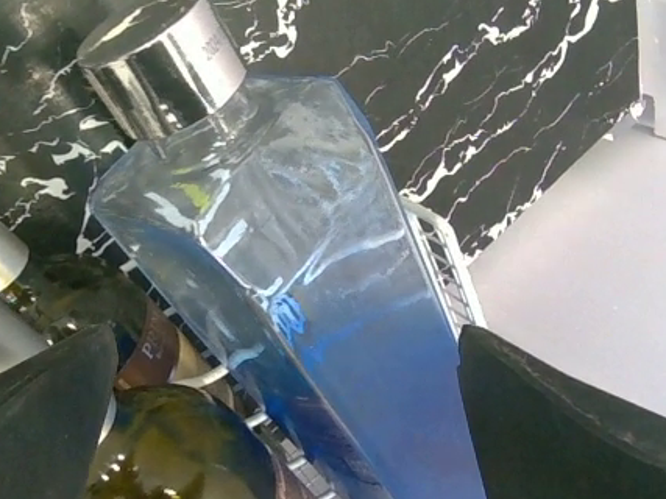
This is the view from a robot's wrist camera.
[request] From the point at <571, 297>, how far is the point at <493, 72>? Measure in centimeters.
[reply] 18.8 cm
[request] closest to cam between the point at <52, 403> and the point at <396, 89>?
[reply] the point at <52, 403>
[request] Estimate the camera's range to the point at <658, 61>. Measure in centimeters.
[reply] 52.6 cm
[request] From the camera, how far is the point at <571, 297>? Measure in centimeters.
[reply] 49.2 cm
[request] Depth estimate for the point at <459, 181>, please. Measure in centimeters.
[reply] 45.4 cm
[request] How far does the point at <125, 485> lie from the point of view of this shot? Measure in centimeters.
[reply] 17.8 cm
